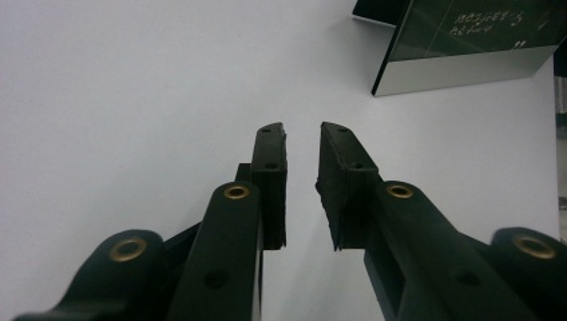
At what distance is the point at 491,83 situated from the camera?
0.805ft

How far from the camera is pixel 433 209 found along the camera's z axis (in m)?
0.069

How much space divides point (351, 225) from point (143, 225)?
0.375 feet

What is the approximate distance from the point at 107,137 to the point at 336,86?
15.8 centimetres

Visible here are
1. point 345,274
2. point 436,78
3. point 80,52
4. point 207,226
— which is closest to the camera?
point 207,226

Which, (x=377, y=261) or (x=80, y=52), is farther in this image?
(x=80, y=52)

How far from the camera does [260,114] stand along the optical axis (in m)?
0.196

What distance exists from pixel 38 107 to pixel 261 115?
137 millimetres

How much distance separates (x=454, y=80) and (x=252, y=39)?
165 mm

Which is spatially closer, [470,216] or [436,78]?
[470,216]

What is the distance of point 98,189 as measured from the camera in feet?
0.513

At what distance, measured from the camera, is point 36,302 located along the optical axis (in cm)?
12.8

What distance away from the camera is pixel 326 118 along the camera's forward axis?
20.2 cm

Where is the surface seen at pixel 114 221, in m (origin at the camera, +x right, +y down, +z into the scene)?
(-0.088, 0.031, 0.149)

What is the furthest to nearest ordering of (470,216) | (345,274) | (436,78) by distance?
(436,78)
(470,216)
(345,274)

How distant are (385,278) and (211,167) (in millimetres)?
124

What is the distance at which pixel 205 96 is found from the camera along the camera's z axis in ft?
0.646

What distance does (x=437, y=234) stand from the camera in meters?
0.061

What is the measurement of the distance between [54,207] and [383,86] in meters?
0.218

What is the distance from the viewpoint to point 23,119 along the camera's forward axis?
0.171m

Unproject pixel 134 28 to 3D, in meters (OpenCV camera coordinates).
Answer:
(-0.114, -0.101, 0.221)

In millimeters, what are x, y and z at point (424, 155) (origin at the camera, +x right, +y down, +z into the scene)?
(96, -3, 197)

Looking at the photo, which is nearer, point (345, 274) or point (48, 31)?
point (345, 274)
